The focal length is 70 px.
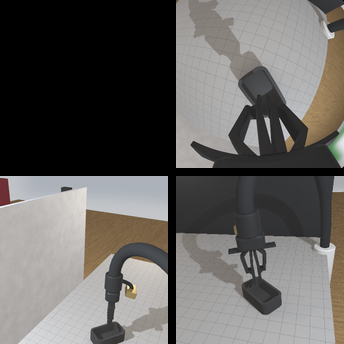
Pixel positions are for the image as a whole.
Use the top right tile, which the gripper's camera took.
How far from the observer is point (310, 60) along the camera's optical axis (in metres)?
0.204

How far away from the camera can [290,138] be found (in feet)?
3.879

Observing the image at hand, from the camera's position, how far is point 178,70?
6.62 inches

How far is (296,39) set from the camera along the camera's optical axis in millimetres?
186

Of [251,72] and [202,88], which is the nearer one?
[251,72]

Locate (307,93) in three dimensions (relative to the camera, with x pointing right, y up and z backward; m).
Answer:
(0.172, -0.036, -0.230)

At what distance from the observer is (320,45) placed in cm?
19.4

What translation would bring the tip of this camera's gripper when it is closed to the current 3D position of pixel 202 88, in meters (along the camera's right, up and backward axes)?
(-0.196, 0.014, -0.048)

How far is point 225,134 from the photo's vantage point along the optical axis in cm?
24.6

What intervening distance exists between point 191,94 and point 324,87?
158.2 cm

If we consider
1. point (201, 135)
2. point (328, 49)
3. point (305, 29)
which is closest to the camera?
point (305, 29)

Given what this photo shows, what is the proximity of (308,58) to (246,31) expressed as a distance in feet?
0.684

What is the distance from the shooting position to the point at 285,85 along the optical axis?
0.215 metres

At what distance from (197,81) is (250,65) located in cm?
19.1

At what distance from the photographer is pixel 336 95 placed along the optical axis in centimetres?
107.4

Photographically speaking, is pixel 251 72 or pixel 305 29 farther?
pixel 305 29

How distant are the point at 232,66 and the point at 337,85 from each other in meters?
1.969

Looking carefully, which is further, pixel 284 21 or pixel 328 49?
pixel 328 49

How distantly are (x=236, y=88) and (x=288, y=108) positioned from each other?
158mm

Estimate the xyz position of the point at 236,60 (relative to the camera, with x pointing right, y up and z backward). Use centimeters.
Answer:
(-6.3, 6.4, -18.8)

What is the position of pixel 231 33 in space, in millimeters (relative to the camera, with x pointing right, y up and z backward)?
(-80, 143, -168)

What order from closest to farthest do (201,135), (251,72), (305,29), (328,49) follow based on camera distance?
(251,72)
(305,29)
(201,135)
(328,49)

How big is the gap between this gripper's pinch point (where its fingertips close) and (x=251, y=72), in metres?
0.060

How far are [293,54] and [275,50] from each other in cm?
5.9

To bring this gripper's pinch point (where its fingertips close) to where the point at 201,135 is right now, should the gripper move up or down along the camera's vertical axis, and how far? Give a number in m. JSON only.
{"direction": "down", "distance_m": 0.360}

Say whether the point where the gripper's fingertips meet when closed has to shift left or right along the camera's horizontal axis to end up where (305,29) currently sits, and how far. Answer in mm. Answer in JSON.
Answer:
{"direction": "right", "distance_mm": 158}

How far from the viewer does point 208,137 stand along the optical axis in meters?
0.357
